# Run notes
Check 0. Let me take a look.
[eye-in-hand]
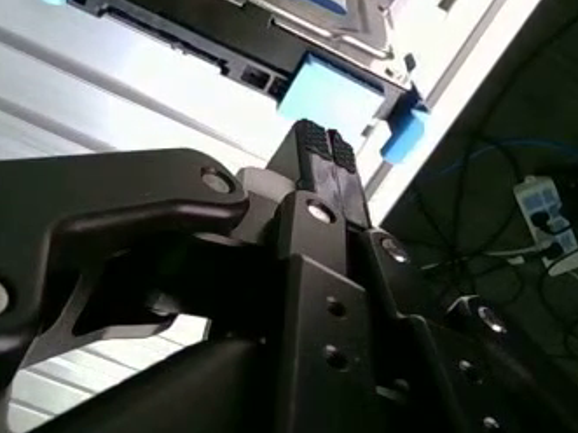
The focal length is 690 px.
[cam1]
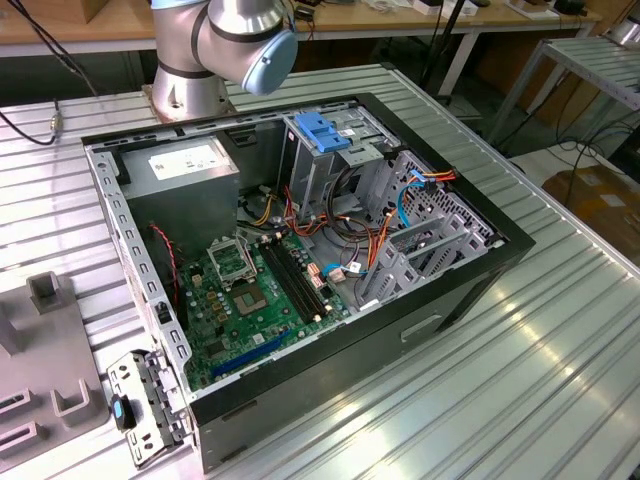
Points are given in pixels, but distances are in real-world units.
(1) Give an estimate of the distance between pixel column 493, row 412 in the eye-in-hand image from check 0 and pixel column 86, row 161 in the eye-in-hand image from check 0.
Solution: Roughly 2.6 inches
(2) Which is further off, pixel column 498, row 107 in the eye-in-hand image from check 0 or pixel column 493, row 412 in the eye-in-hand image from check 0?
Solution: Pixel column 498, row 107 in the eye-in-hand image from check 0
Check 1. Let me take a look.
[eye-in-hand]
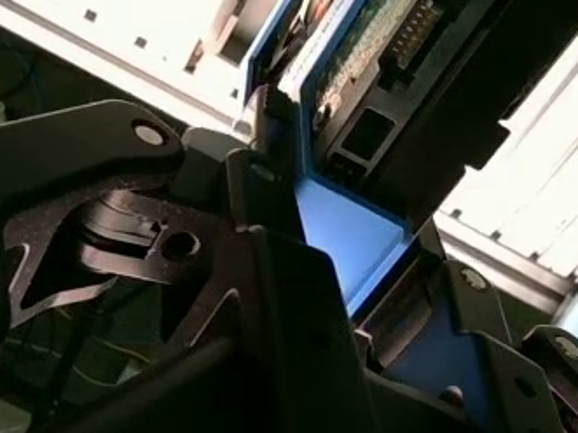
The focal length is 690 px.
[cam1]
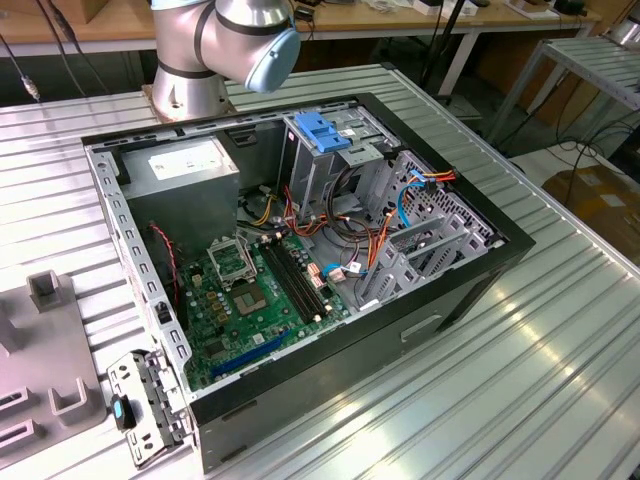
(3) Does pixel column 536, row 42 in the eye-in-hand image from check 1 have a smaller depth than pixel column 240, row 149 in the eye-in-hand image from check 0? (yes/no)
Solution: Yes
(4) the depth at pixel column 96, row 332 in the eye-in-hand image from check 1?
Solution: Roughly 64.5 inches
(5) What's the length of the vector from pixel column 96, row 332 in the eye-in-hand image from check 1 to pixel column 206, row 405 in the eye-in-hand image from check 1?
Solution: Roughly 64.8 inches
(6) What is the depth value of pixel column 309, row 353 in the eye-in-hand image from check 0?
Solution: Roughly 3.3 inches
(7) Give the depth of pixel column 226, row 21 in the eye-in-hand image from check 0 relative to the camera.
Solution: Roughly 7.7 inches
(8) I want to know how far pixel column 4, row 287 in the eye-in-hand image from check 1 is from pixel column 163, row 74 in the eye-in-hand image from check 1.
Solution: Roughly 18.1 inches
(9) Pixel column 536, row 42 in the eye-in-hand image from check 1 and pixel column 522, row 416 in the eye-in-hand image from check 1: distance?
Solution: Roughly 2.5 inches
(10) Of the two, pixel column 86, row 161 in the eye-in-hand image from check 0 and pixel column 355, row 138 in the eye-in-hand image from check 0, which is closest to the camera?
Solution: Pixel column 86, row 161 in the eye-in-hand image from check 0
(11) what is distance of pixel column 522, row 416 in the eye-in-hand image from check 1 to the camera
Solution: Roughly 3.7 inches
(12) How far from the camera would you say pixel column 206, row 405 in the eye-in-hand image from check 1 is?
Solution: Roughly 3.0 inches
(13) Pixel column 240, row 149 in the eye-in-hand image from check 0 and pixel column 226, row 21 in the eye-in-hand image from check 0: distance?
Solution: Roughly 7.9 inches
